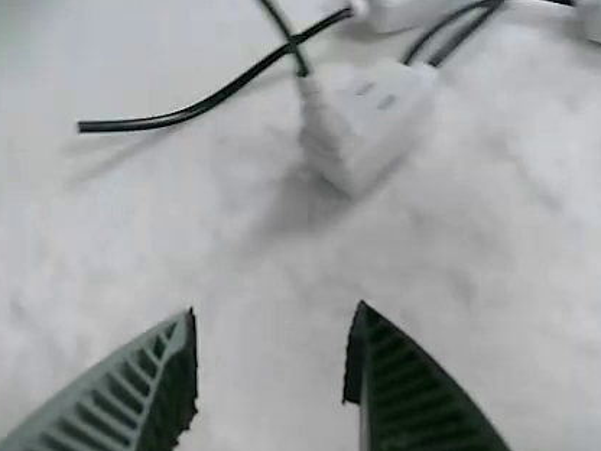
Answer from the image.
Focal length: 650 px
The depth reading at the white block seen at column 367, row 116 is twenty-four centimetres.
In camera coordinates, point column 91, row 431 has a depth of nine centimetres.
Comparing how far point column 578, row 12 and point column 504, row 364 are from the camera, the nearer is point column 504, row 364.
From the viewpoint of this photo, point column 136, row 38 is thirty-one centimetres away.
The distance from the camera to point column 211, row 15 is thirty-one centimetres.
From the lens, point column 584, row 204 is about twenty-four centimetres away.
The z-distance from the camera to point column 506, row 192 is twenty-four centimetres.
